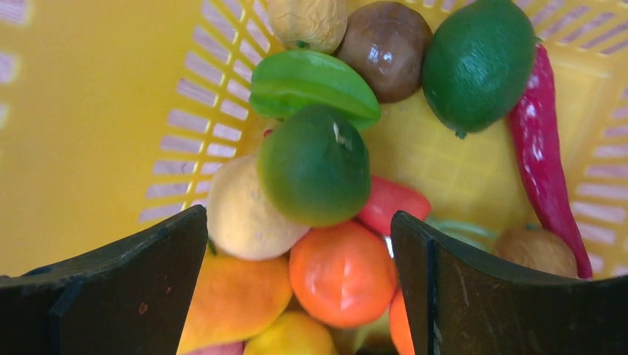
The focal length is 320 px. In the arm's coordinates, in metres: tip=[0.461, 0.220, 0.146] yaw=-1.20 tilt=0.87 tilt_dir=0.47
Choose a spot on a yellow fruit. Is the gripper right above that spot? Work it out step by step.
Yellow fruit: pixel (308, 21)
Spot straight below the gripper: (305, 207)
Error right in the picture ≈ -0.002 m
Error up in the picture ≈ 0.119 m
Picture right, in the arm's axes = (cos(yaw), sin(yaw)) = (cos(-1.20), sin(-1.20)) = (0.362, -0.932)
Picture up, in the arm's axes = (-sin(yaw), cos(yaw)) = (0.932, 0.362)
Move = error right × picture right + error up × picture up = -0.002 × (0.362, -0.932) + 0.119 × (0.932, 0.362) = (0.110, 0.045) m
Goal = tip + move = (0.461, 0.220) + (0.110, 0.045) = (0.571, 0.265) m
Length of the move = √(0.110² + 0.045²) = 0.119 m
Lined up (within 0.02 m)? 0.119 ≥ 0.02, so no
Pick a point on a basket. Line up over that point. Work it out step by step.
Basket: pixel (127, 118)
Spot straight below the gripper: (305, 207)
Error right in the picture ≈ -0.082 m
Error up in the picture ≈ 0.046 m
Picture right, in the arm's axes = (cos(yaw), sin(yaw)) = (cos(-1.20), sin(-1.20)) = (0.362, -0.932)
Picture up, in the arm's axes = (-sin(yaw), cos(yaw)) = (0.932, 0.362)
Move = error right × picture right + error up × picture up = -0.082 × (0.362, -0.932) + 0.046 × (0.932, 0.362) = (0.013, 0.093) m
Goal = tip + move = (0.461, 0.220) + (0.013, 0.093) = (0.474, 0.313) m
Length of the move = √(0.013² + 0.093²) = 0.094 m
Lined up already (within 0.02 m)? 0.094 ≥ 0.02, so no
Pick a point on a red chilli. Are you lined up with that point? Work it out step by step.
Red chilli: pixel (532, 114)
Spot straight below the gripper: (305, 207)
Error right in the picture ≈ 0.152 m
Error up in the picture ≈ 0.059 m
Picture right, in the arm's axes = (cos(yaw), sin(yaw)) = (cos(-1.20), sin(-1.20)) = (0.362, -0.932)
Picture up, in the arm's axes = (-sin(yaw), cos(yaw)) = (0.932, 0.362)
Move = error right × picture right + error up × picture up = 0.152 × (0.362, -0.932) + 0.059 × (0.932, 0.362) = (0.110, -0.120) m
Goal = tip + move = (0.461, 0.220) + (0.110, -0.120) = (0.571, 0.100) m
Length of the move = √(0.110² + (-0.120)²) = 0.163 m
Lined up (within 0.02 m)? 0.163 ≥ 0.02, so no
